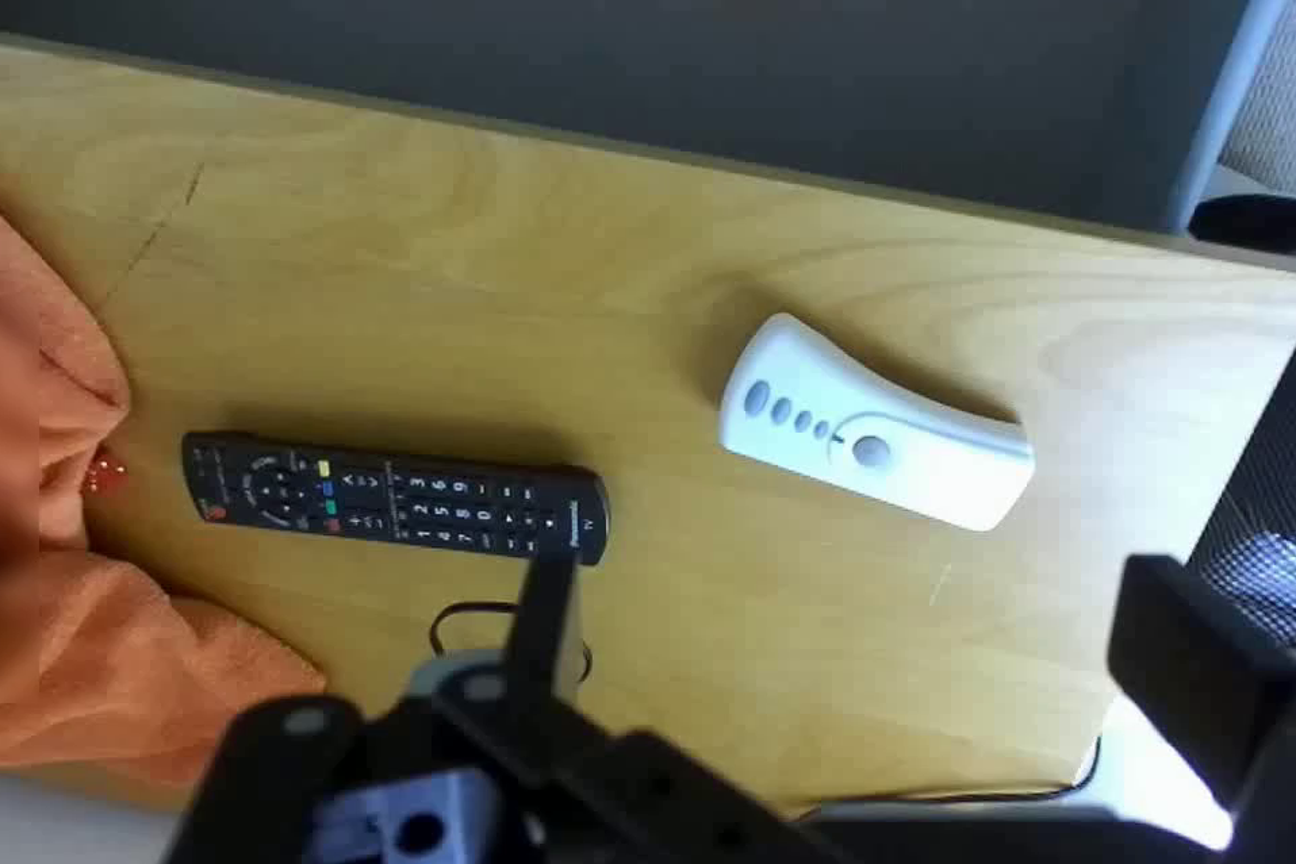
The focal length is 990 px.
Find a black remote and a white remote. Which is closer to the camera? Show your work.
Black remote: at (399, 498), depth ≈ 47.4 cm
White remote: at (926, 446), depth ≈ 40.5 cm
Comparison: 40.5 < 47.4
Closer to the camera: white remote
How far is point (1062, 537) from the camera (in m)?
0.452
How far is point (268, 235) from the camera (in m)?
0.444
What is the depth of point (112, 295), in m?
0.474
